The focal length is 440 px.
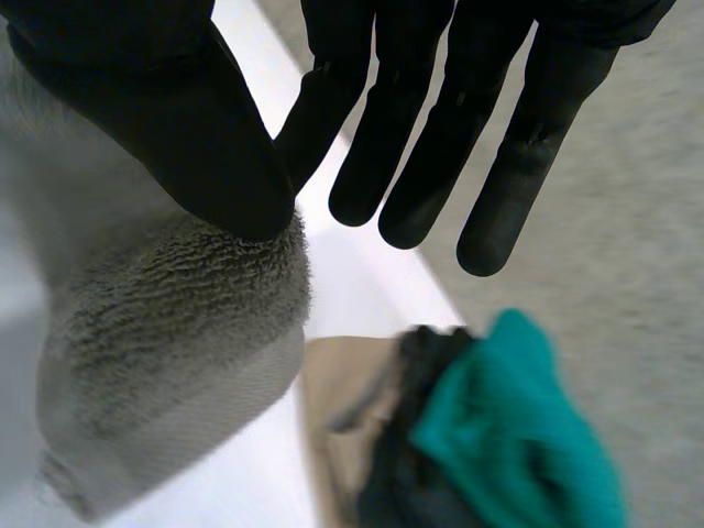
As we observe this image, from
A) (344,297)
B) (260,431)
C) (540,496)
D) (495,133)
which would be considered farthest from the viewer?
(495,133)

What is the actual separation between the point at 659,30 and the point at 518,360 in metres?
0.444

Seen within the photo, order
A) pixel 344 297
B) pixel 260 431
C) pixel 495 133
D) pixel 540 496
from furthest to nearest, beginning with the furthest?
pixel 495 133, pixel 344 297, pixel 260 431, pixel 540 496

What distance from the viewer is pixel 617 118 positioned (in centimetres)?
52.3

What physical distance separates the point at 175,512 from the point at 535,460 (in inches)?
7.29

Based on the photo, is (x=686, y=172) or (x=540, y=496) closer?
(x=540, y=496)

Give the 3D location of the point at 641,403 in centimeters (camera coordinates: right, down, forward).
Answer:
(41.7, 20.3, 61.0)

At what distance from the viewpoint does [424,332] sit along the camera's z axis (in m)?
0.392

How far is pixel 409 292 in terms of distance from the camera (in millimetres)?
570

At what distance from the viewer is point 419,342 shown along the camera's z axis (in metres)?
0.391

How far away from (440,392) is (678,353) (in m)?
0.473

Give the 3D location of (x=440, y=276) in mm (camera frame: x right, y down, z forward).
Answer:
(143, 25, 674)

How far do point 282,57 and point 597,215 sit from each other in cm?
49.2

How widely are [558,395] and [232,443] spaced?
19.9 cm

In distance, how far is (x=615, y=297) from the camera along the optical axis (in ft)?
1.914

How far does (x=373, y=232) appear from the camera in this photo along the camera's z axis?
1.879 ft

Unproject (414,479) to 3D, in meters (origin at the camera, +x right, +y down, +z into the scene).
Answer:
(0.039, 0.130, 0.256)

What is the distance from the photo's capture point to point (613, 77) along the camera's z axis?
513 mm

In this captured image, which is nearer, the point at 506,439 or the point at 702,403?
the point at 506,439

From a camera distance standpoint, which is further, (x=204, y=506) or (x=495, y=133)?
(x=495, y=133)

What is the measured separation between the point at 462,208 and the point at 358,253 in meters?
0.208

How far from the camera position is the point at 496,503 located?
232 millimetres

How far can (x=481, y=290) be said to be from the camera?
2.148 feet
